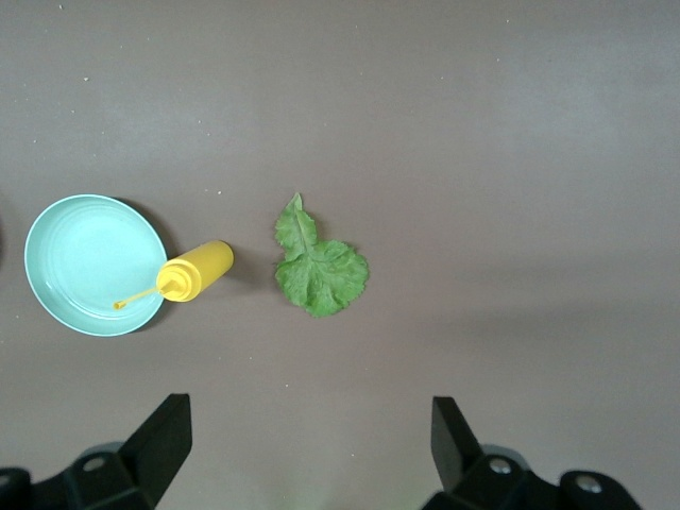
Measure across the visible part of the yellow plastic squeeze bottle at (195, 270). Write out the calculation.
Real size ≈ 4.3 cm
Endpoints: (182, 254), (208, 286)
Size in pixels = √((208 - 182)² + (286 - 254)²) = 41 px
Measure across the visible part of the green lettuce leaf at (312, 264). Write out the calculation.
Real size ≈ 14.4 cm
Endpoints: (275, 228), (350, 301)
Size in pixels = √((350 - 275)² + (301 - 228)²) = 105 px
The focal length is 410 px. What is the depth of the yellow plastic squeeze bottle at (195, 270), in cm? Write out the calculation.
Depth = focal length × real size / size in pixels = 410 × 4.3 / 41 = 43.0 cm
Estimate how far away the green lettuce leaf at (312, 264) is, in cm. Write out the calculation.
Depth = focal length × real size / size in pixels = 410 × 14.4 / 105 = 56.2 cm
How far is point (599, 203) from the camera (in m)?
0.542
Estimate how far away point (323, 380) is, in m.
0.605
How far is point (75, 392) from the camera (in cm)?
62.2
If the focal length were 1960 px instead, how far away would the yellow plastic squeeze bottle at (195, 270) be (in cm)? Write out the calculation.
Depth = focal length × real size / size in pixels = 1960 × 4.3 / 41 = 205.6 cm
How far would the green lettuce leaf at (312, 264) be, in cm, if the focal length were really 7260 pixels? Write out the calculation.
Depth = focal length × real size / size in pixels = 7260 × 14.4 / 105 = 995.7 cm
